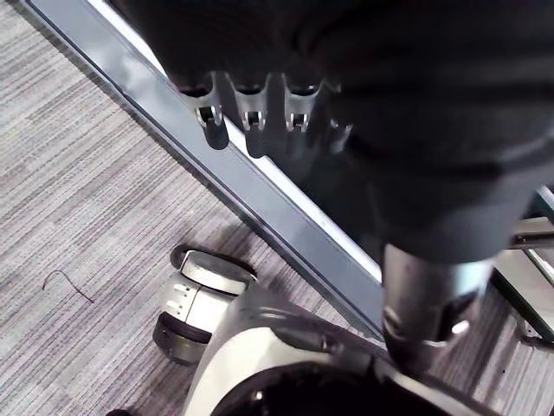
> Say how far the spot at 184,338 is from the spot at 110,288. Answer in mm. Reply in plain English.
A straight line from the spot at 184,338 to the spot at 110,288 would be 385mm long.
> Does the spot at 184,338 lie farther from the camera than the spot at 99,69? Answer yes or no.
no
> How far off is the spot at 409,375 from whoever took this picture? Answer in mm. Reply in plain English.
From the lens, the spot at 409,375 is about 92mm away.
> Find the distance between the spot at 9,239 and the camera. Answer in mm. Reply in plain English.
The spot at 9,239 lies at roughly 489mm from the camera.
